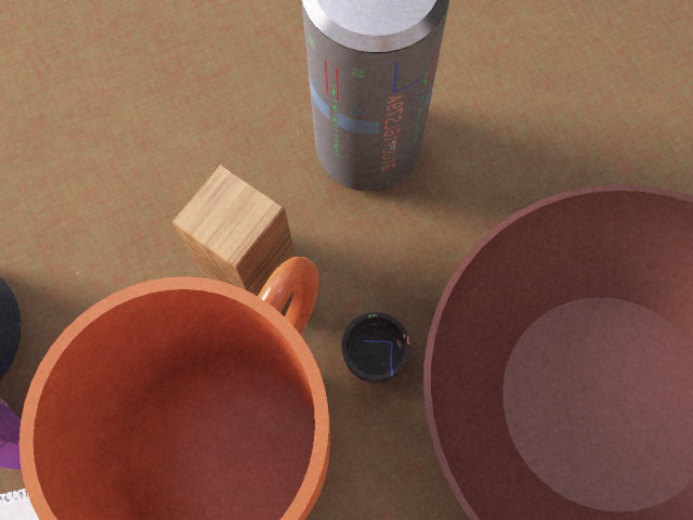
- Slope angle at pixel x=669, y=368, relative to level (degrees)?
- 0°
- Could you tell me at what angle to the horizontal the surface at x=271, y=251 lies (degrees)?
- 90°
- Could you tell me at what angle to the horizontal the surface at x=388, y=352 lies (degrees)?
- 0°
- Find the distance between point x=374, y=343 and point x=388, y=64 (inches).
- 6 in
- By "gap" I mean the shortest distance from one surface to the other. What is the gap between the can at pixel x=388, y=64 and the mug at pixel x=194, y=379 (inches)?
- 2 in
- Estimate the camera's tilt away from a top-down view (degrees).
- 18°
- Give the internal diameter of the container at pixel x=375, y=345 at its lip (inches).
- 1 in
